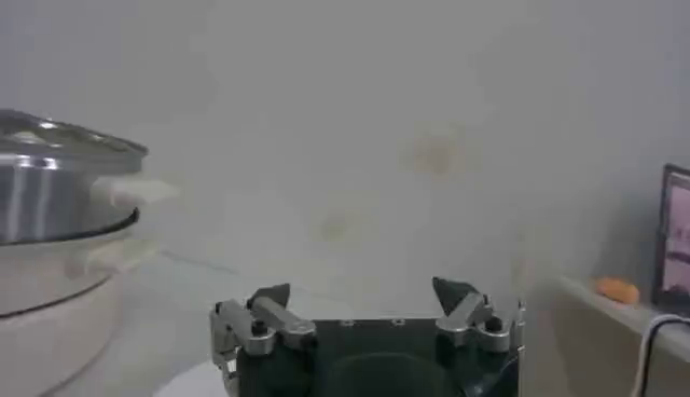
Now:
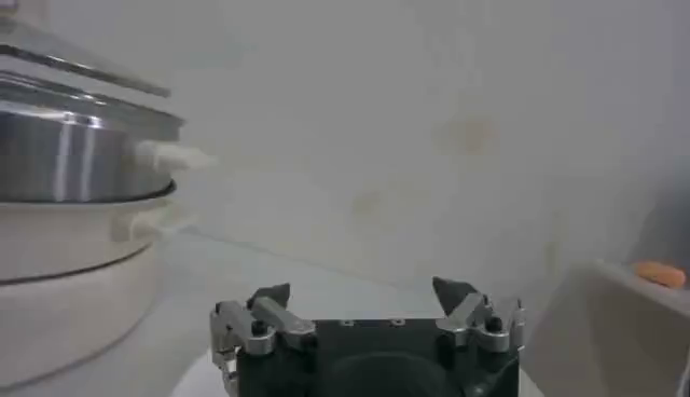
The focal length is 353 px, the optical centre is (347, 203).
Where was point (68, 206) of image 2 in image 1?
[21, 246]
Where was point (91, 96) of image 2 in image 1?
[46, 139]
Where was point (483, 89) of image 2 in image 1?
[447, 114]
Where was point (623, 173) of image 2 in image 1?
[580, 193]
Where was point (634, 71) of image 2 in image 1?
[585, 99]
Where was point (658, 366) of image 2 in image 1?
[619, 377]
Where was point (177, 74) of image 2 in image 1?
[148, 100]
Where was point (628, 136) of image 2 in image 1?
[583, 159]
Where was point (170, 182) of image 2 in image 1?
[133, 212]
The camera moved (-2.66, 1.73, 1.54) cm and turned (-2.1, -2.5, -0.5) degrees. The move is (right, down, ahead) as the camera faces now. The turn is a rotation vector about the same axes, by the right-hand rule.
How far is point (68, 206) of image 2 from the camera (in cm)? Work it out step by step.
In image 1: (21, 246)
Lens distortion: small
With the camera's turn undone = (21, 246) rotated by (2.1, 2.5, 0.5) degrees = (49, 229)
Parallax in y = 229 - 206 = 23 px
Pixels from centre = 229 - 203 = 26 px
Depth = (focal length * move down - pixels from centre * move ahead) / parallax = (353 * 1.73 - 26 * 1.54) / 23 = (610.69 - 40.04) / 23 = 570.65 / 23 = 24.8 cm
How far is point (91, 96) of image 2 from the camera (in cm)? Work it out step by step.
In image 1: (46, 139)
Lens distortion: small
With the camera's turn undone = (46, 139) rotated by (2.1, 2.5, 0.5) degrees = (70, 126)
Parallax in y = 126 - 96 = 30 px
Pixels from centre = 126 - 203 = -77 px
Depth = (focal length * move down - pixels from centre * move ahead) / parallax = (353 * 1.73 - (-77) * 1.54) / 30 = (610.69 - (-118.58)) / 30 = 729.27 / 30 = 24.3 cm
